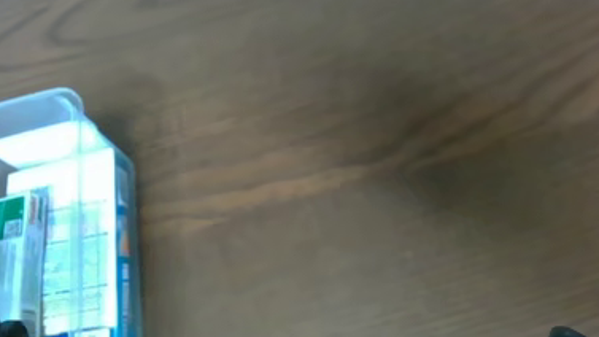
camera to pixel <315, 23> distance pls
approx. 45.5 cm
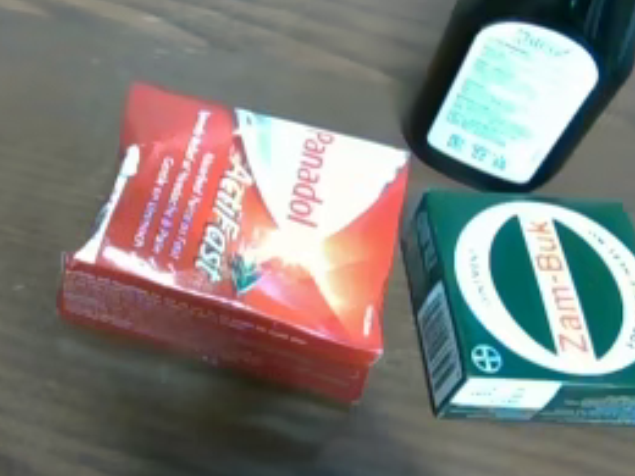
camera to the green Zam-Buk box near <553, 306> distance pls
approx. 23.0 cm
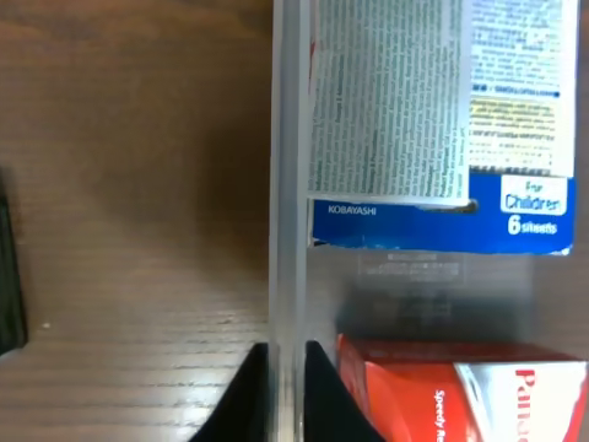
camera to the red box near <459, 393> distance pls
approx. 12.9 cm
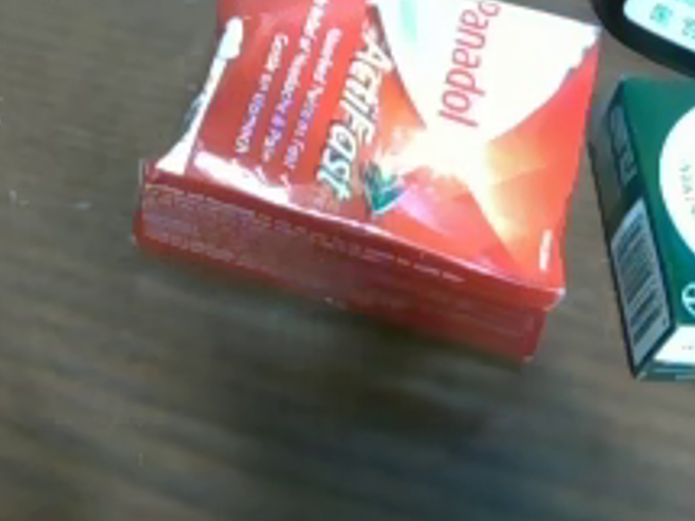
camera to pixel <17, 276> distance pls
approx. 21.8 cm
